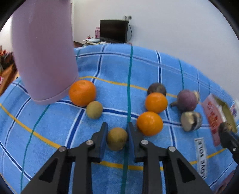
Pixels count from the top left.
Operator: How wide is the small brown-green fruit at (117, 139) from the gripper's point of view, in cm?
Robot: Side to side, the width of the small brown-green fruit at (117, 139) is about 2.3 centimetres.
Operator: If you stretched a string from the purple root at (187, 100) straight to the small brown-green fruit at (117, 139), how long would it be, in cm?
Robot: The actual distance between the purple root at (187, 100) and the small brown-green fruit at (117, 139) is close to 14.8 centimetres.
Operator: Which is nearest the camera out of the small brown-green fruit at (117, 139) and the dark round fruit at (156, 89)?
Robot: In the depth comparison of the small brown-green fruit at (117, 139) and the dark round fruit at (156, 89), the closer one is the small brown-green fruit.
